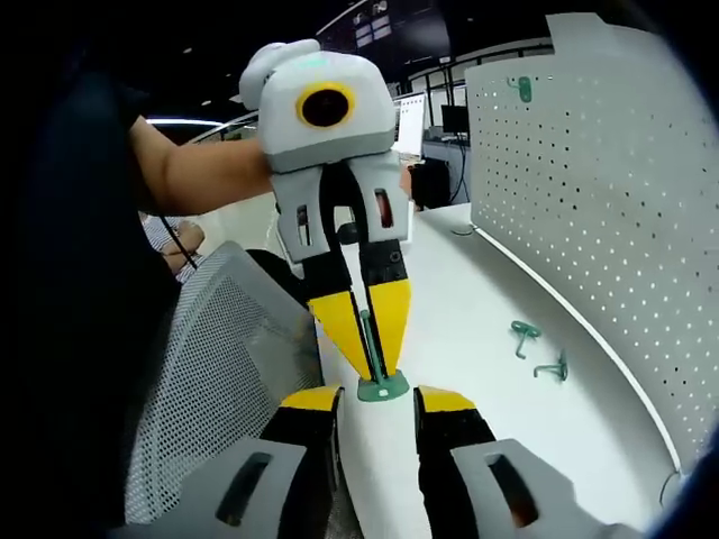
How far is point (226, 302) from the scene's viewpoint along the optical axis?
236 millimetres

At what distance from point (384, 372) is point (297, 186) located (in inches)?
4.53

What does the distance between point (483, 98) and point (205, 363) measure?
0.570 metres

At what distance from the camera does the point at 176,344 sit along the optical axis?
157mm

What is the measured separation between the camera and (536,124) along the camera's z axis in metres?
0.236

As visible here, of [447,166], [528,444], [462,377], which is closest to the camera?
[528,444]

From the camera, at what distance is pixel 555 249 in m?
0.290

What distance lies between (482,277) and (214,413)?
1.373 ft

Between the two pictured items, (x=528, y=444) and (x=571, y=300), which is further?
(x=571, y=300)

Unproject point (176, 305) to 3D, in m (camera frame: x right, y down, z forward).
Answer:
(-0.196, 0.030, 0.176)

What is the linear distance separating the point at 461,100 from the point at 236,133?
5.703 meters

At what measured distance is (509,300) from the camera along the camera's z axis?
1.073ft

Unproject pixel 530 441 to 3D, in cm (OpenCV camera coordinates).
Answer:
(16.1, 17.1, 15.8)

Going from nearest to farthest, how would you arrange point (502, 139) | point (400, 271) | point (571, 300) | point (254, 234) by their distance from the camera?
point (400, 271)
point (571, 300)
point (502, 139)
point (254, 234)

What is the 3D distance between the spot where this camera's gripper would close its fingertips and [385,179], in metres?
0.112

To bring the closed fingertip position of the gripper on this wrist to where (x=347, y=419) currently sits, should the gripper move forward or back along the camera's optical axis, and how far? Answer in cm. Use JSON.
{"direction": "forward", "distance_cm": 9.6}

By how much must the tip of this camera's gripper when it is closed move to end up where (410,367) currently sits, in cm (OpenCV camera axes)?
(3.3, 5.5, 14.1)

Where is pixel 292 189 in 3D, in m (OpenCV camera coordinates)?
(-0.048, -0.052, 0.130)

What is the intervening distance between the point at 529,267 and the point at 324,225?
0.387 metres

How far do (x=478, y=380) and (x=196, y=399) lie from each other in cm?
29.0

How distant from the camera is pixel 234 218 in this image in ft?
12.515

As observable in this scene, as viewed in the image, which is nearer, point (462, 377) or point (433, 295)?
point (462, 377)

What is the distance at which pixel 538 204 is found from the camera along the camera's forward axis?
300mm

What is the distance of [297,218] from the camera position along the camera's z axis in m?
0.126

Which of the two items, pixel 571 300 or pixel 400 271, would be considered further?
pixel 571 300

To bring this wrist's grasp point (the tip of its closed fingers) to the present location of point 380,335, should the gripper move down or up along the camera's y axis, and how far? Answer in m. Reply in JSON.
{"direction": "up", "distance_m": 0.027}

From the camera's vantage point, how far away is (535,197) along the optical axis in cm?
30.2
